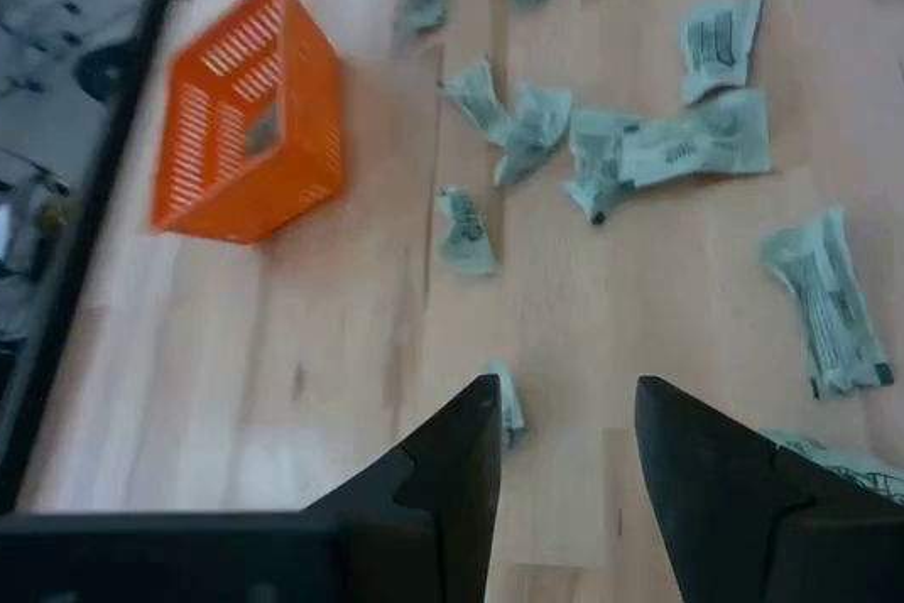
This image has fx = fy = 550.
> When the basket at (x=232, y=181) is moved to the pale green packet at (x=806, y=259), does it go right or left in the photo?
Right
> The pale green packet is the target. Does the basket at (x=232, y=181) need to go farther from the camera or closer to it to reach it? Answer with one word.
Closer
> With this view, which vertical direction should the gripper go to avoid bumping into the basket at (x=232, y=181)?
Down
